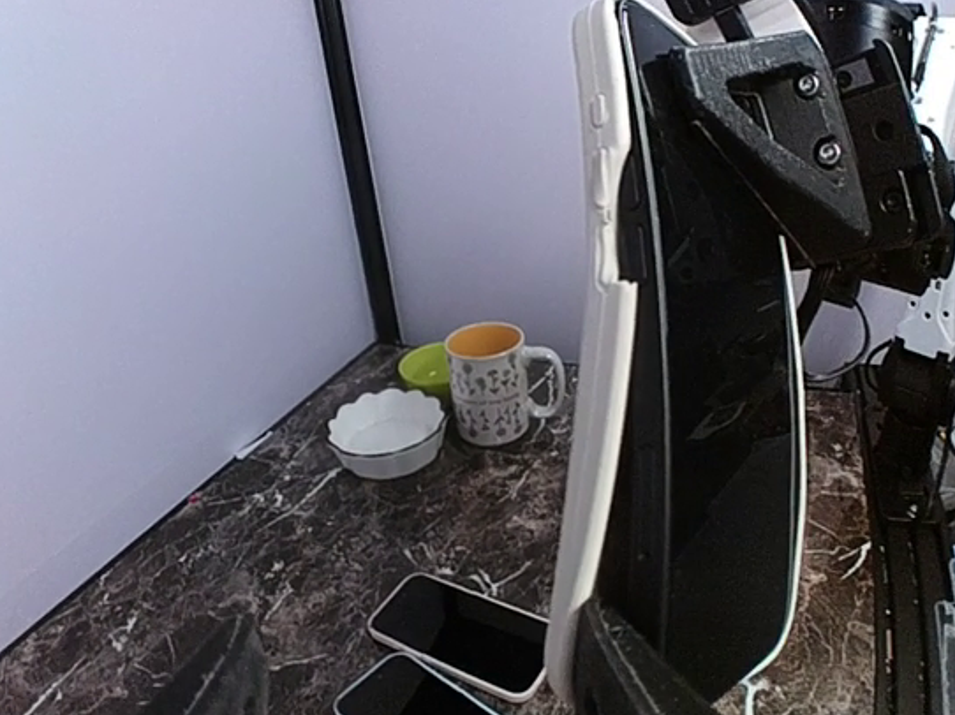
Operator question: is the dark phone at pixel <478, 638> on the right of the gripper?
Yes
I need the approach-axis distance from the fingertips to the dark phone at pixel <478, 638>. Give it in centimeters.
22.7 centimeters
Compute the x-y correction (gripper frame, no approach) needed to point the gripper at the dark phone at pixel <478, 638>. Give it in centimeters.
Right by 5.2 centimeters, then down by 31.0 centimeters
